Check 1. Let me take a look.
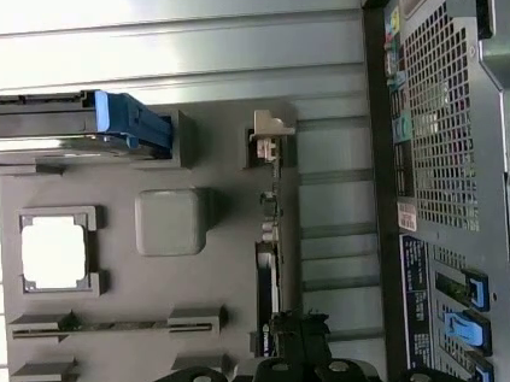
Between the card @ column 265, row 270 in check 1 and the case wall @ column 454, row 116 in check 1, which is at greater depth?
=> the card
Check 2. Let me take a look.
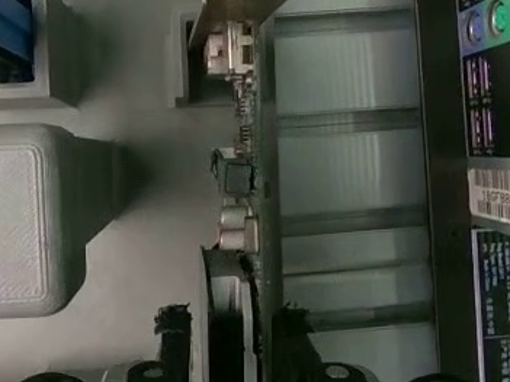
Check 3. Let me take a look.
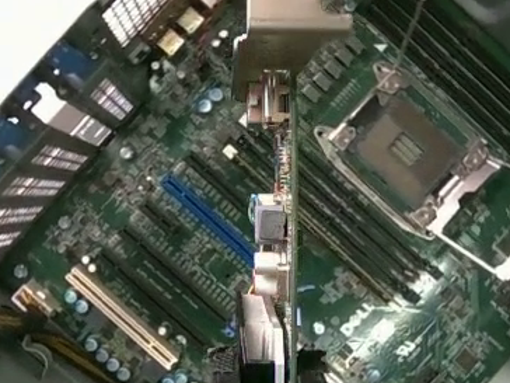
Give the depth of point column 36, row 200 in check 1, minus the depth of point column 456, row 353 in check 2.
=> 12.0 cm
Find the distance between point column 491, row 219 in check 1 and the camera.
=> roughly 19.5 cm
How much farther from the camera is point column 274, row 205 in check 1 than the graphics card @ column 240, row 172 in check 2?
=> 12.0 cm
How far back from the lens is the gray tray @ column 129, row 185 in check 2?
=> roughly 21.8 cm
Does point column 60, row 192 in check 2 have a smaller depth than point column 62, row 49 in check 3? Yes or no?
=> yes
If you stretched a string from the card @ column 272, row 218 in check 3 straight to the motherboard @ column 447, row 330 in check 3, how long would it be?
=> roughly 25.0 cm
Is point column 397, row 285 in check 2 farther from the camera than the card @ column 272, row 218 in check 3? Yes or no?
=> yes
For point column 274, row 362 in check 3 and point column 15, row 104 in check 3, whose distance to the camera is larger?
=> point column 15, row 104 in check 3
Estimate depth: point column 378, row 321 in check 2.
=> roughly 23.9 cm
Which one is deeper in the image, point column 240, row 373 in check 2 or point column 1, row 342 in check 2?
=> point column 1, row 342 in check 2
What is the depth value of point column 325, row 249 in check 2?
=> roughly 23.5 cm
